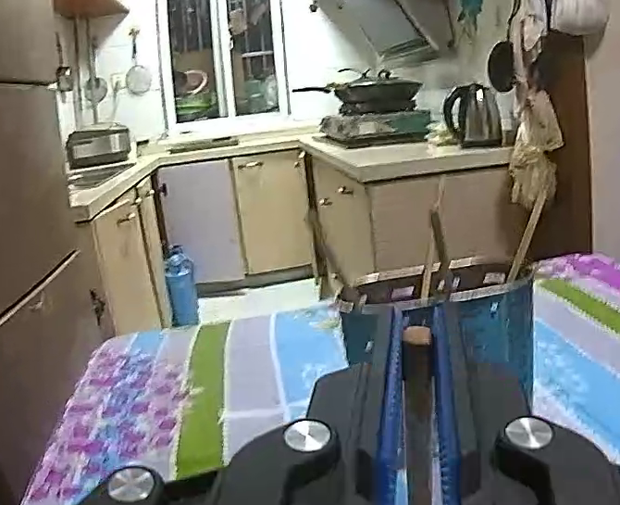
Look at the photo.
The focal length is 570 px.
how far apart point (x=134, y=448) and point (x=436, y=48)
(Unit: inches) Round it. roughly 80in
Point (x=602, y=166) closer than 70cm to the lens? no
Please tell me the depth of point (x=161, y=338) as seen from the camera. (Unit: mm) roughly 759mm
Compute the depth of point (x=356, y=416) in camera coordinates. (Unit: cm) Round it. roughly 9cm
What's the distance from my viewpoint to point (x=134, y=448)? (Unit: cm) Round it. roughly 50cm
